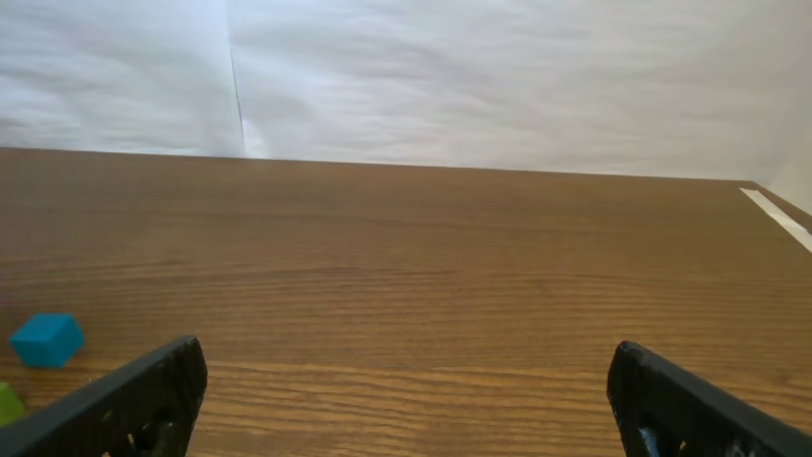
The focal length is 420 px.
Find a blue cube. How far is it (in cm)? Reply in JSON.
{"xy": [47, 339], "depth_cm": 28.9}
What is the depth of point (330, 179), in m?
0.586
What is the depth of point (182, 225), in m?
0.467
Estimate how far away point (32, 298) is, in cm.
35.6
